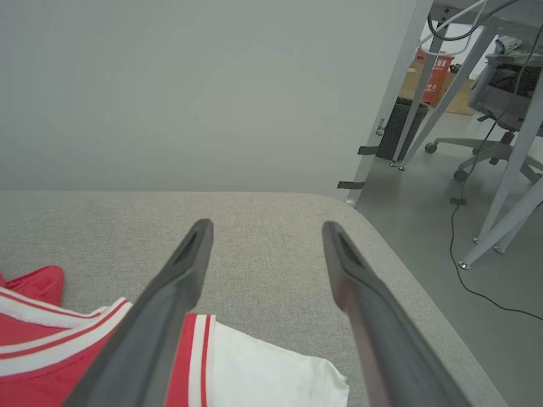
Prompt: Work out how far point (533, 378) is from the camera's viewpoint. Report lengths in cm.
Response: roughly 61.1 cm

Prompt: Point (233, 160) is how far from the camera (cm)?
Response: roughly 56.3 cm

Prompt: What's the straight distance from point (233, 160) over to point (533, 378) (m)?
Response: roughly 0.810 m

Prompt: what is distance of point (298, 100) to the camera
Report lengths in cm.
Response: roughly 51.2 cm

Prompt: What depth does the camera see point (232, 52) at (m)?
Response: roughly 0.450 m

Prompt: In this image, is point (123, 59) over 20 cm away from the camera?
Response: yes

